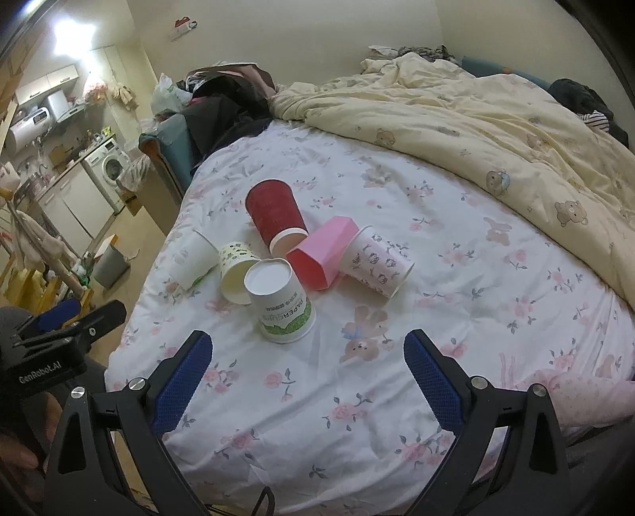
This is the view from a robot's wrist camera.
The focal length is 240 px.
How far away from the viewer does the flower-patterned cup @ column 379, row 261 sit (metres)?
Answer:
Its depth is about 0.259m.
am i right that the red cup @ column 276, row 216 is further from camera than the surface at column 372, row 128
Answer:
no
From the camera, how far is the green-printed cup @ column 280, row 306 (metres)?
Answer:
I'd estimate 0.240m.
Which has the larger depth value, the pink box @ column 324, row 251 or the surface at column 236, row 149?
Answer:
That would be the surface at column 236, row 149.
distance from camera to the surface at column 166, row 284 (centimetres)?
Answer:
It's roughly 36.8cm from the lens.
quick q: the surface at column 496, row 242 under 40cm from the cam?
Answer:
yes
